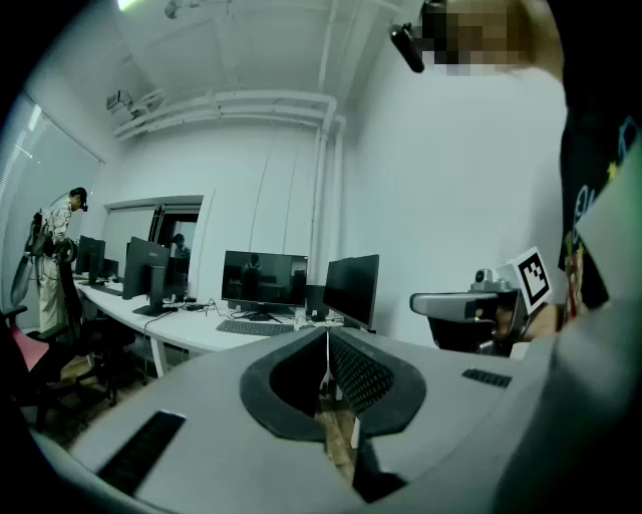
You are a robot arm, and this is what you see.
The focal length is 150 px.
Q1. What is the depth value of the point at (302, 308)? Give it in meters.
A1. roughly 1.021 meters

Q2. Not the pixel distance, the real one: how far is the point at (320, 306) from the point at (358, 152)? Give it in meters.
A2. roughly 1.669 meters

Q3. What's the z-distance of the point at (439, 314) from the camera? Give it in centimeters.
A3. roughly 12.8 centimeters

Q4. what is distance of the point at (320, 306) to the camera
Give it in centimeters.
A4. roughly 113.0 centimeters

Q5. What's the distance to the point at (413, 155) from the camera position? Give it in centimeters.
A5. roughly 70.6 centimeters

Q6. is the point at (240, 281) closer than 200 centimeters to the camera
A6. yes

